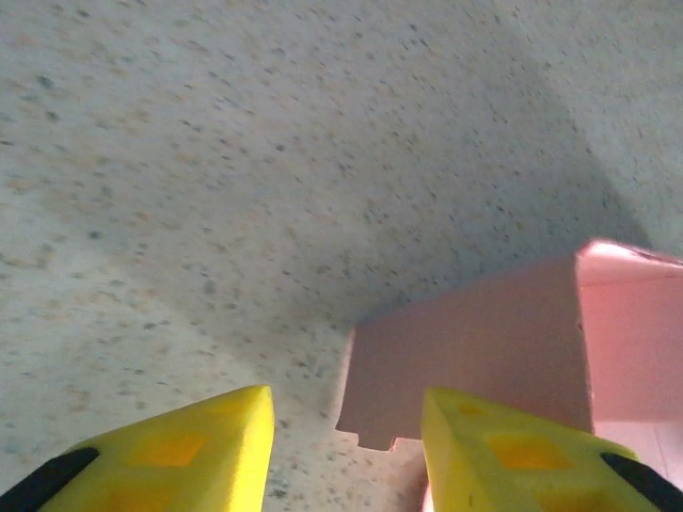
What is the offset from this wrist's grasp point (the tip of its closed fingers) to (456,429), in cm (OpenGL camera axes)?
(1.8, 0.4, 2.2)

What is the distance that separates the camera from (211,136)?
15.5 cm

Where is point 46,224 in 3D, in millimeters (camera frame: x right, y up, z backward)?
(-90, 9, -125)

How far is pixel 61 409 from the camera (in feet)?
0.387

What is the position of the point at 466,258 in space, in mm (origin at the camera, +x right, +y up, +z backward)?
(61, -2, -201)

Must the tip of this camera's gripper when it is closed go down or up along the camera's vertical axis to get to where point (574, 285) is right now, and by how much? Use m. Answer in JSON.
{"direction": "up", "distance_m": 0.028}

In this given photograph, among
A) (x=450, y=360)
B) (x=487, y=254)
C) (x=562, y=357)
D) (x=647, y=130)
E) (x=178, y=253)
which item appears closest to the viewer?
(x=562, y=357)

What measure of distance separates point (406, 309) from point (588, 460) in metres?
0.080

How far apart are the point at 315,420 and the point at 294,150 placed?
105mm

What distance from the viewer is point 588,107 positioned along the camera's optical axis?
281mm

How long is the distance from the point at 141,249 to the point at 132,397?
1.84 inches

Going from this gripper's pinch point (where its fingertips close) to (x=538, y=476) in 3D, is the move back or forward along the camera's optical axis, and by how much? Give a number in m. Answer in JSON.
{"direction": "back", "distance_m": 0.035}

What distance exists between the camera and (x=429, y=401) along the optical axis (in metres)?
0.087

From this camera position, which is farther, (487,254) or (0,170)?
(487,254)

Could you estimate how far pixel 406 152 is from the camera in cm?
19.7

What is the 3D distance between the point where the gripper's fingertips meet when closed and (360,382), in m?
0.058

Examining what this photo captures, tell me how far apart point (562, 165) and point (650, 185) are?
99mm

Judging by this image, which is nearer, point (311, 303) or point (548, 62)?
point (311, 303)

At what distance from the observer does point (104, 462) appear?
6.1cm

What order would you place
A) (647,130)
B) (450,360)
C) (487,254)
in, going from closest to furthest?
(450,360) < (487,254) < (647,130)

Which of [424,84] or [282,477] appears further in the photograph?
[424,84]

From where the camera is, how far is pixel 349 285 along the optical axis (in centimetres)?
16.9

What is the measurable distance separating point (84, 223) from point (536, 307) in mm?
131

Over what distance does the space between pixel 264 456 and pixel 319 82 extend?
0.497 ft

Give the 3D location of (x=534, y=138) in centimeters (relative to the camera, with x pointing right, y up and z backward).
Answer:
(11.5, 7.0, -24.5)

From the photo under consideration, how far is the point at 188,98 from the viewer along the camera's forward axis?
0.153 metres

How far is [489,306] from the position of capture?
104mm
